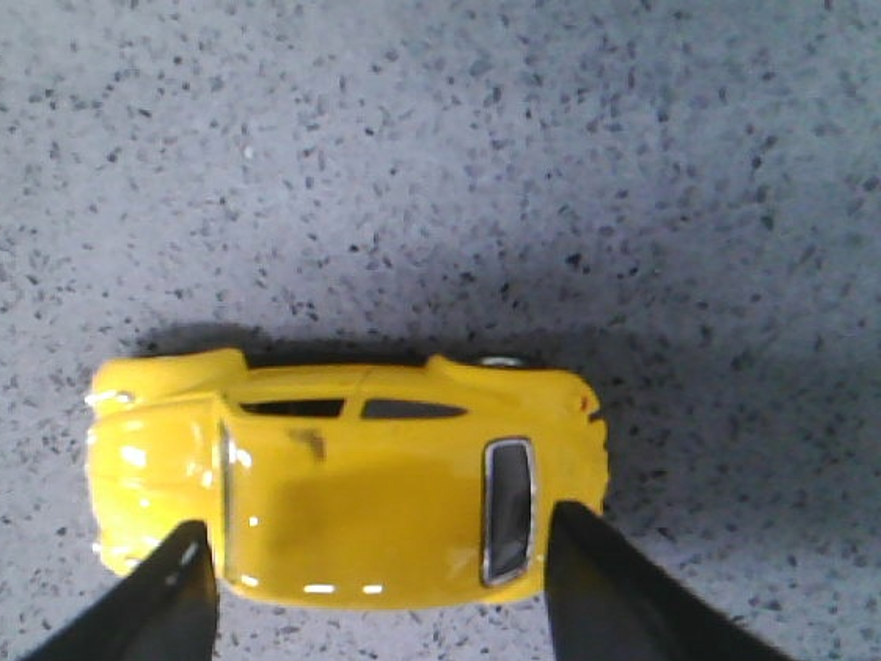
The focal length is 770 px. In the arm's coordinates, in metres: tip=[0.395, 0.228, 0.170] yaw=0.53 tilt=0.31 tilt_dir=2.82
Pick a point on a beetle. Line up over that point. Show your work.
Beetle: pixel (349, 479)
Where the gripper would land: (412, 532)
Error right in the image ≈ -0.011 m
Error up in the image ≈ 0.010 m
Image right, in the arm's axes = (cos(yaw), sin(yaw)) = (cos(0.53), sin(0.53)) = (0.863, 0.506)
Image up, in the arm's axes = (-sin(yaw), cos(yaw)) = (-0.506, 0.863)
Move = error right × image right + error up × image up = -0.011 × (0.863, 0.506) + 0.010 × (-0.506, 0.863) = (-0.015, 0.003) m
Goal = tip + move = (0.395, 0.228) + (-0.015, 0.003) = (0.380, 0.231) m
Distance to move = √((-0.015)² + 0.003²) = 0.015 m
Already lined up (within 0.02 m)? 0.015 < 0.02, so yes
